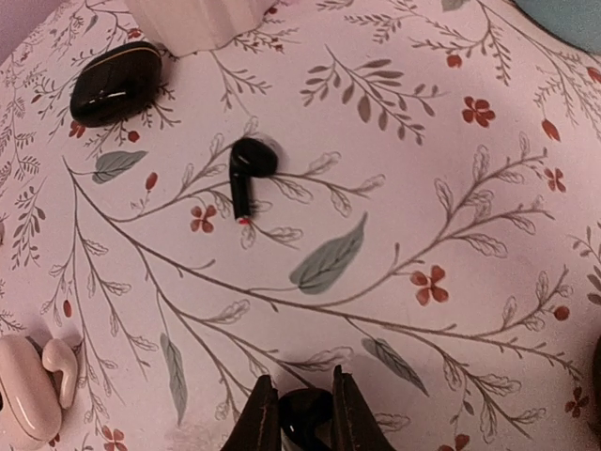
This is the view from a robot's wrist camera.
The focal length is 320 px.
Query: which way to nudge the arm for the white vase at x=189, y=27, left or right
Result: left
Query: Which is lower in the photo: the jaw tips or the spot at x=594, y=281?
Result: the jaw tips
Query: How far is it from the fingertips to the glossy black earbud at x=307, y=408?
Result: 0.9 cm
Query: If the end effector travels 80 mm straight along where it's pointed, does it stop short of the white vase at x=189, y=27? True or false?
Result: true
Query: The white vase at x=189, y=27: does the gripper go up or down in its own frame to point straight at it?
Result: up
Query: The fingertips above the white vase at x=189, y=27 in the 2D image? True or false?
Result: false
